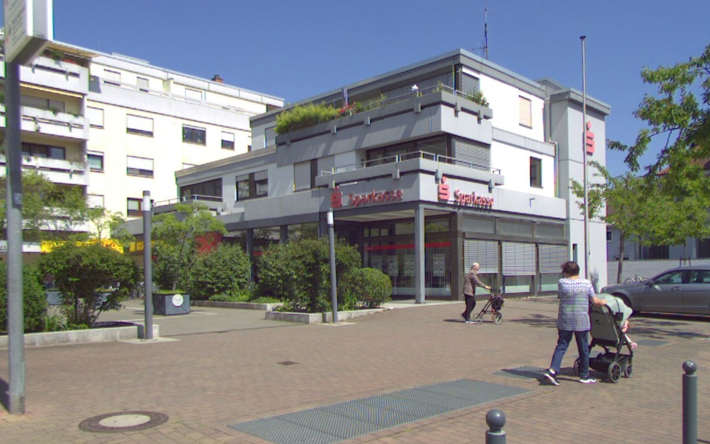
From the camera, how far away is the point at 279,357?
30.4ft

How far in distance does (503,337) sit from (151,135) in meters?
34.5

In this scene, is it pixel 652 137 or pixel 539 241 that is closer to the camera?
pixel 652 137

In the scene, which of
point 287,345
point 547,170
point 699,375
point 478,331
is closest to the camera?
point 699,375

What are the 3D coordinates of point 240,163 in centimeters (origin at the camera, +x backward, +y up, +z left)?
(-3172, 297, 604)

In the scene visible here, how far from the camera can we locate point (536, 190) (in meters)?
27.8

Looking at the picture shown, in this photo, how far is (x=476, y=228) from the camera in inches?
919

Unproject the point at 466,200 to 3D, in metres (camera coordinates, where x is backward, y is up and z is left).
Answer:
(-22.66, 0.76, -4.16)

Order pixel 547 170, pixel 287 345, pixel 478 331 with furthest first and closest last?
1. pixel 547 170
2. pixel 478 331
3. pixel 287 345

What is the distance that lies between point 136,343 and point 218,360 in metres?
3.52

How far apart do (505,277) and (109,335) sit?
665 inches

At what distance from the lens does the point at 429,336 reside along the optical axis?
1228 cm

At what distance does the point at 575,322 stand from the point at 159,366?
5.60 metres

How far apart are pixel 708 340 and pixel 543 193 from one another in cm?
1712

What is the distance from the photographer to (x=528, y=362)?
895cm

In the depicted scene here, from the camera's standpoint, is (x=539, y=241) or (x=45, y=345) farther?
(x=539, y=241)

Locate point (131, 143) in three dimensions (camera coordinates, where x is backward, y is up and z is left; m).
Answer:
(-39.97, 4.98, 14.90)

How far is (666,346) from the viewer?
11.1m

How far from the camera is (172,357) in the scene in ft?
30.5

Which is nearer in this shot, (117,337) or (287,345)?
(287,345)

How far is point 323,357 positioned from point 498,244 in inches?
642

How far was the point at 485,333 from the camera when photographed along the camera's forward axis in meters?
12.8

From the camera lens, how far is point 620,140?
45.4 feet
